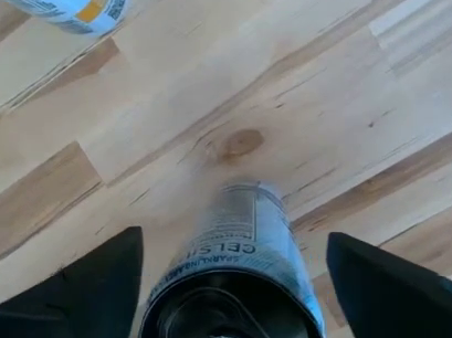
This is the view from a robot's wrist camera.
Prompt: If you slide a card upward over the picture from the bottom, which of the can seen at (82, 7) or the canned beverage seen at (233, 320) disappears later?
Response: The can.

Prompt: Someone faces the lens and wants the canned beverage seen at (233, 320). Starting from the can seen at (82, 7), which way should they reach, their left or right?
Response: Left.

Prompt: Suppose a lens blur is added that grows stronger with distance from the camera. Which of the can seen at (82, 7) or the canned beverage seen at (233, 320) would be less blurred?
Response: The canned beverage.

Prompt: Rotate the picture so its right edge becomes the top. Is the canned beverage seen at (233, 320) now below or above the can seen at (82, 7)?
Response: Above.

Prompt: Moving straight from the camera at a steady speed, which of the canned beverage seen at (233, 320) or the can seen at (82, 7) would be reached later?
Response: The can.

Prompt: Reading the picture upward from its lower edge, which comes last, the canned beverage seen at (233, 320) or the can seen at (82, 7)?
Response: The can.

